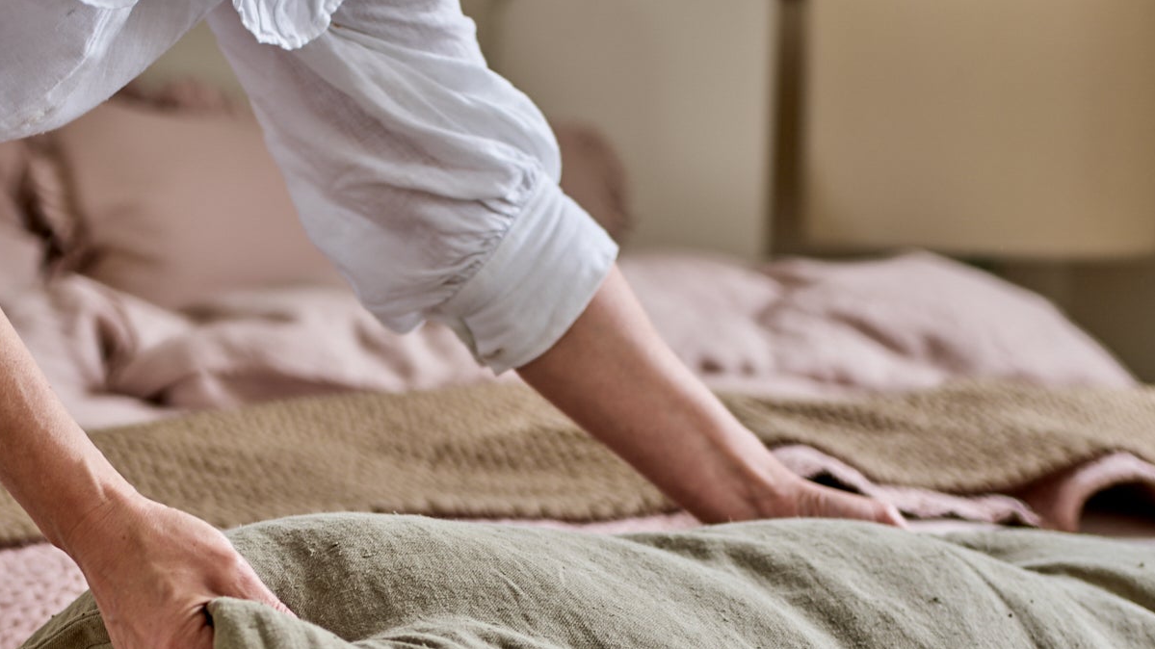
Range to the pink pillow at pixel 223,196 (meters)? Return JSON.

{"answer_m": 3.45}

